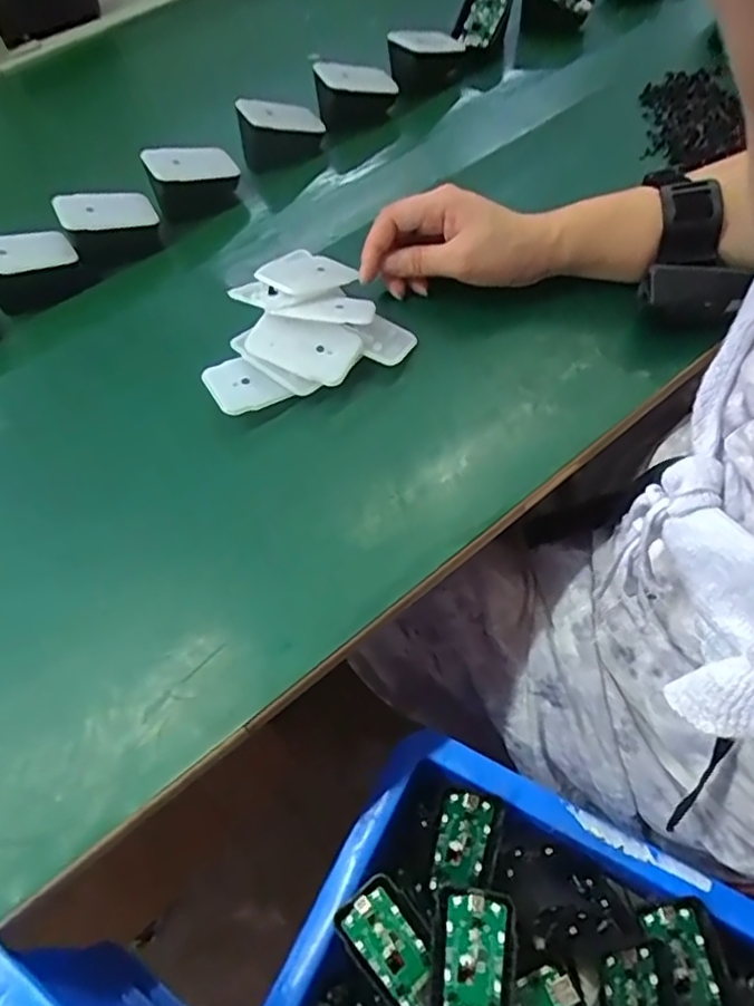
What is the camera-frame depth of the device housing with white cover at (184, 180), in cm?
50.6
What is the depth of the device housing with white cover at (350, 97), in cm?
53.9
